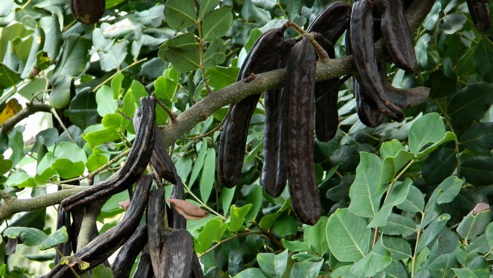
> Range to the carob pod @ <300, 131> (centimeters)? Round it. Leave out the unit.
99
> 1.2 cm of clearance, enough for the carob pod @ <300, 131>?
No.
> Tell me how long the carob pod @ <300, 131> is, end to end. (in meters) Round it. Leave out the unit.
0.16
